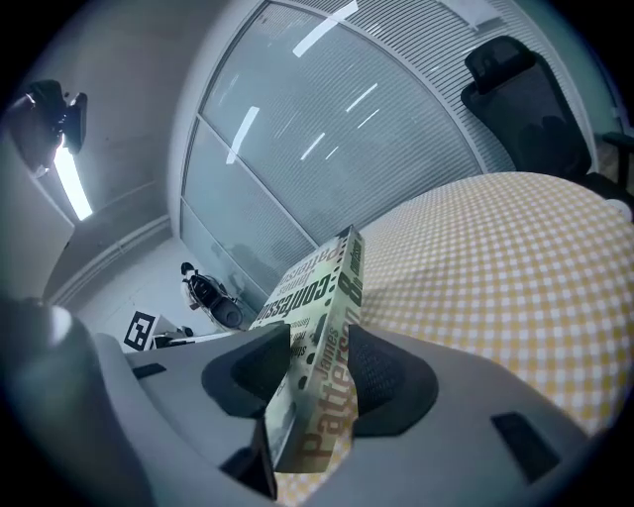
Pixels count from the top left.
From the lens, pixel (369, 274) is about 15.2 inches away.
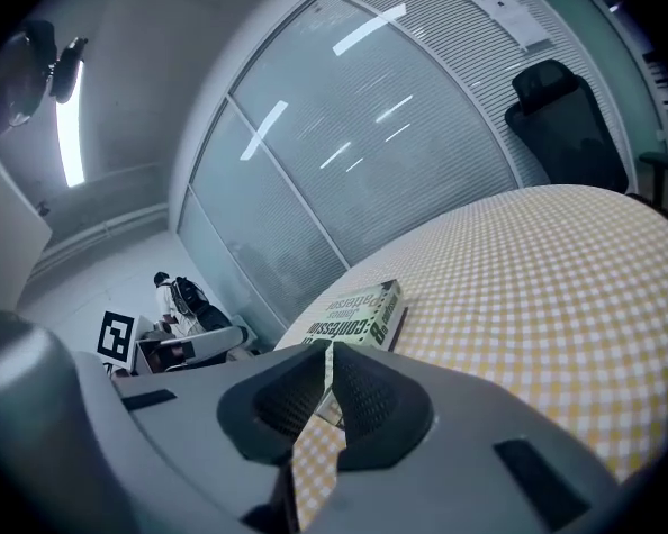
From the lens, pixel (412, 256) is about 20.5 inches away.
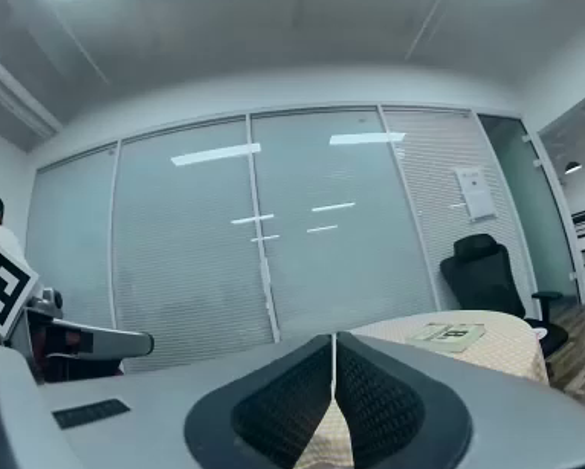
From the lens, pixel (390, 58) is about 72.0 inches away.
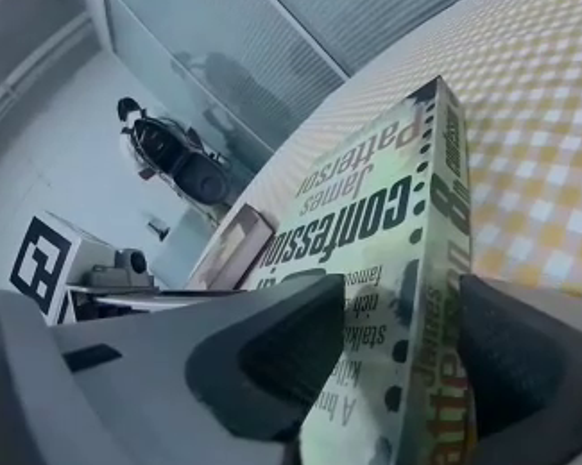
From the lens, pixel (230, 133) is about 84.6 inches away.
